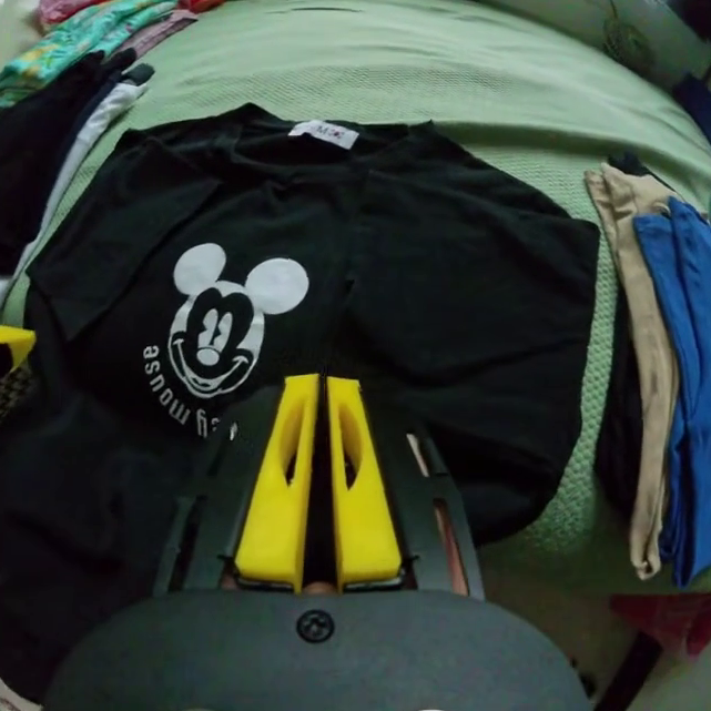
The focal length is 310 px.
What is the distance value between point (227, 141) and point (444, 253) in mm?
237

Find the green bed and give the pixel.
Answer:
[457,72]

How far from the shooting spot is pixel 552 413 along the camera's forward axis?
0.18 meters

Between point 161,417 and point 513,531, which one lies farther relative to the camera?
point 161,417

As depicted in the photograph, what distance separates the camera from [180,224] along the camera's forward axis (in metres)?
0.24

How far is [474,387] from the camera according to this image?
19.1 cm

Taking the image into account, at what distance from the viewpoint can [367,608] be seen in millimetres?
43

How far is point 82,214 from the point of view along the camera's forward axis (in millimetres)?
246

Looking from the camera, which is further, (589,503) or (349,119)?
(349,119)

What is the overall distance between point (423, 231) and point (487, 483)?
0.18 m

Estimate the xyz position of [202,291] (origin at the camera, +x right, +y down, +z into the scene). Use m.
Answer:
(-0.114, -0.051, 0.215)

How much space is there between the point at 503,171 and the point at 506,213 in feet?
0.18

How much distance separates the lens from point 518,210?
0.766ft

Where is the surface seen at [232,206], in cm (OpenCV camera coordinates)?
(-10.4, -13.1, 24.1)

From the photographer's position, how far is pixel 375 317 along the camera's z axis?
0.21m

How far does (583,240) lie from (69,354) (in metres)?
0.47

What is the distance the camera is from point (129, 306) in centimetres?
21.8

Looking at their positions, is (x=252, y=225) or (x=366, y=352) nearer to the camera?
(x=366, y=352)
